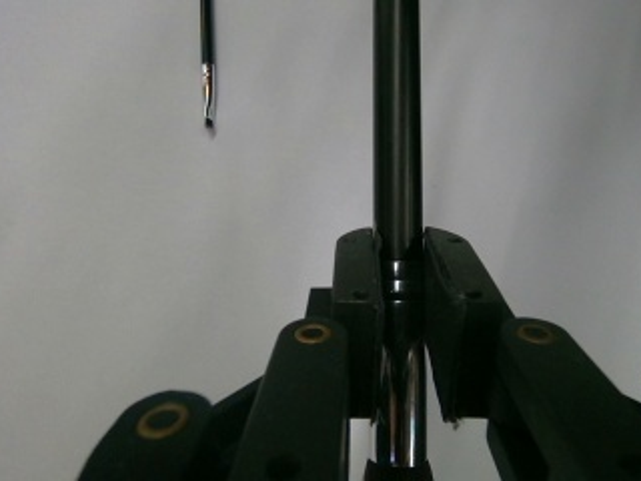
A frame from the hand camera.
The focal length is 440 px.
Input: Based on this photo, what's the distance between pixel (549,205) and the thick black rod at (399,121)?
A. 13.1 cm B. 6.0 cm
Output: A
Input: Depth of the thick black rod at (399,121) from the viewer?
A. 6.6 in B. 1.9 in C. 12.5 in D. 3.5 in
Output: D
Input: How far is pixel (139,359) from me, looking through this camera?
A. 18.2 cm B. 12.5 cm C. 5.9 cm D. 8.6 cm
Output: A
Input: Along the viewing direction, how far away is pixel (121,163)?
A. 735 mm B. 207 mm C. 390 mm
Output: B
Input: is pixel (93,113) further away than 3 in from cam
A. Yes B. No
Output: A
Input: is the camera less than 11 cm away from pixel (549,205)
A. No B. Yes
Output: A
